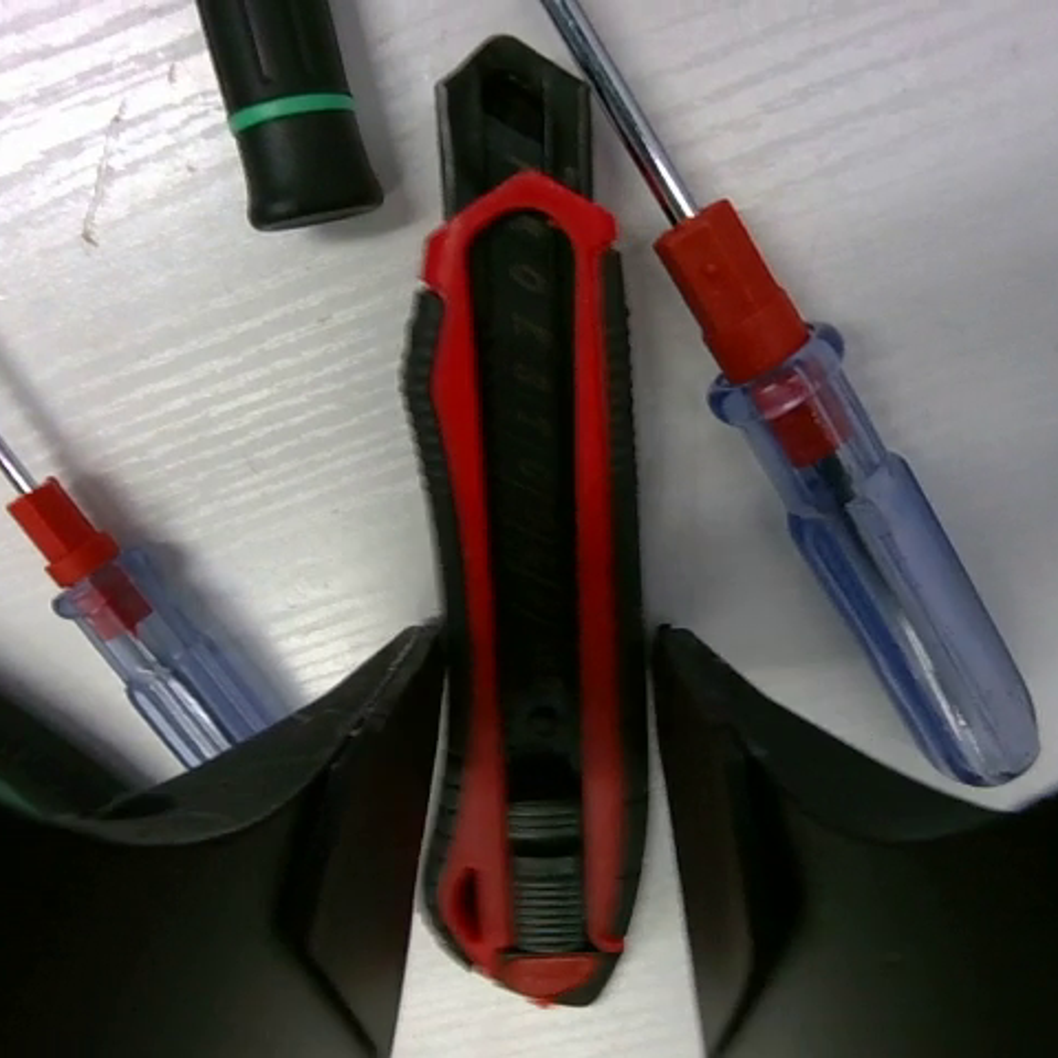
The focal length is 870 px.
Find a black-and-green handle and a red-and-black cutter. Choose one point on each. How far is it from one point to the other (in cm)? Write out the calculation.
Black-and-green handle: pixel (289, 111), depth: about 10.8 cm
Red-and-black cutter: pixel (521, 441), depth: about 12.3 cm
Offset in the image plane: about 4.9 cm
Depth offset = 12.3 - 10.8 = 1.5 cm
Total distance = sqrt(offset in the image plane^2 + depth offset^2) = sqrt(4.9^2 + 1.5^2) = 5.1 cm
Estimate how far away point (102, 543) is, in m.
0.136
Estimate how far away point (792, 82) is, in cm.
11.8
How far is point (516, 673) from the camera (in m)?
0.132
